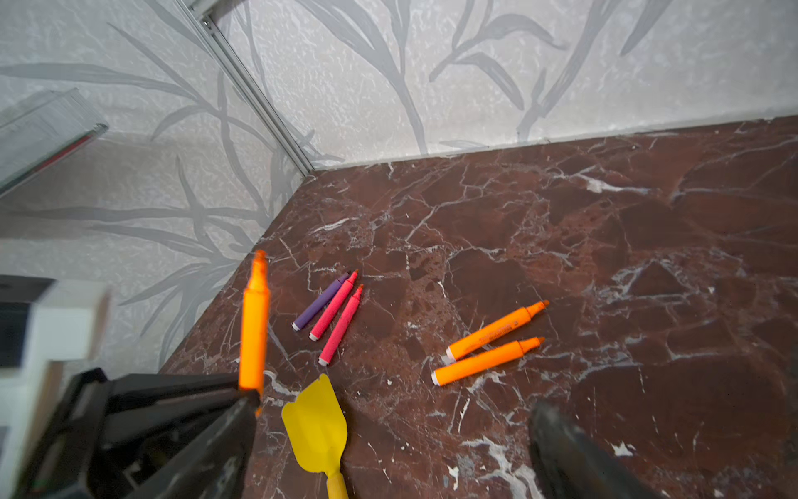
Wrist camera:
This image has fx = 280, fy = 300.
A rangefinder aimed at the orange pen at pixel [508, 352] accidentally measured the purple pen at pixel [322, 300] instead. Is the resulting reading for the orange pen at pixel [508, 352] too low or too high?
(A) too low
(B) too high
B
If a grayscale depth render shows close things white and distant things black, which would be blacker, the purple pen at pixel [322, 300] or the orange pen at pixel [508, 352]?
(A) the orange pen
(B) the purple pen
B
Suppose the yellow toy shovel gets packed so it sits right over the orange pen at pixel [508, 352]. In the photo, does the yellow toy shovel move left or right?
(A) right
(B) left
A
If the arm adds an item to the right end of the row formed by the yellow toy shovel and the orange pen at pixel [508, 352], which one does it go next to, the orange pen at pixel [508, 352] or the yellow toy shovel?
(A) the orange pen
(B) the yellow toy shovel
A
